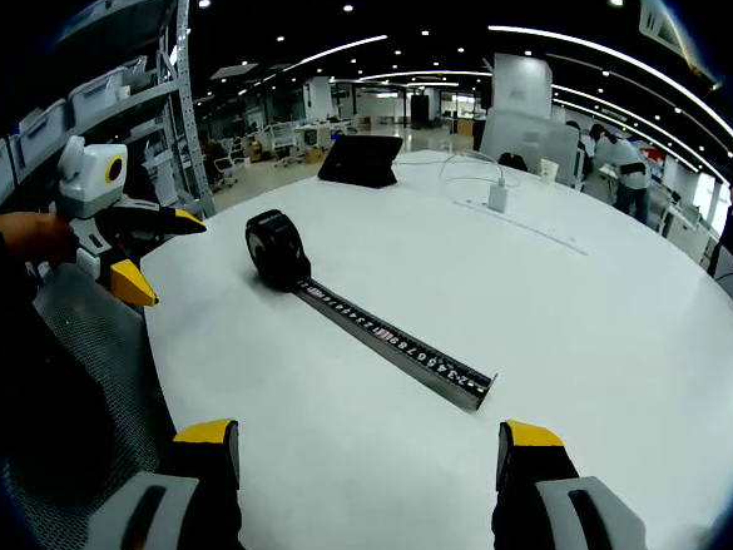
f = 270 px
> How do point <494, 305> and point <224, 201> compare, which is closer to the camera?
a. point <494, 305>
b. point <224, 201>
a.
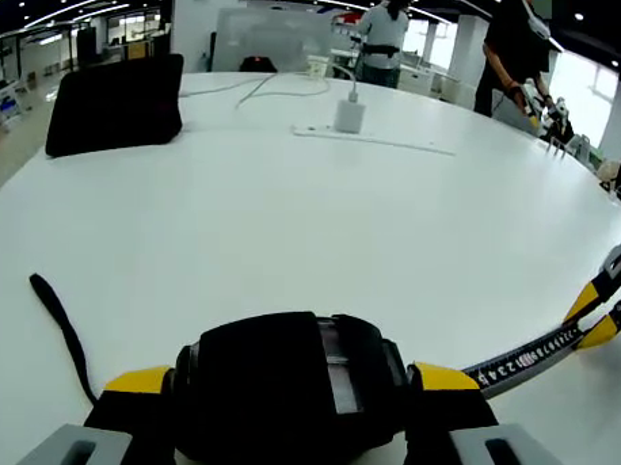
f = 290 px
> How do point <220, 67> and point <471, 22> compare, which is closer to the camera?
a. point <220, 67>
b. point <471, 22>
a.
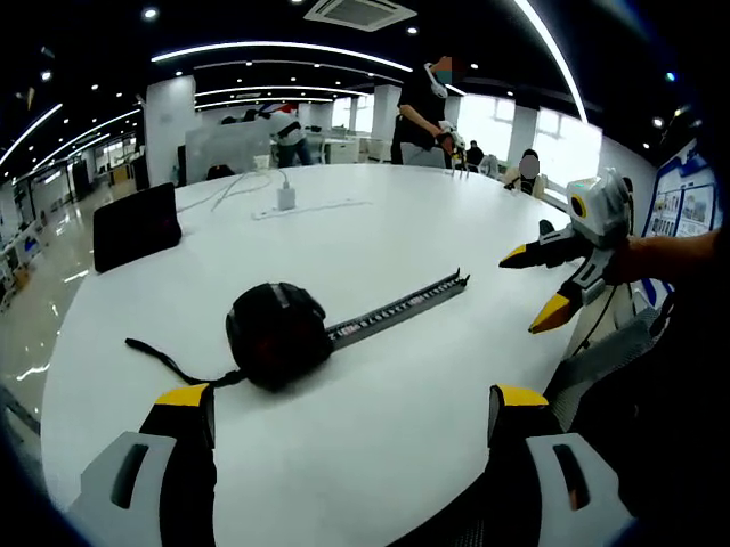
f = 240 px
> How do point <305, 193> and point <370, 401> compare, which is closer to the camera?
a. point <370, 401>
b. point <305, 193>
a.
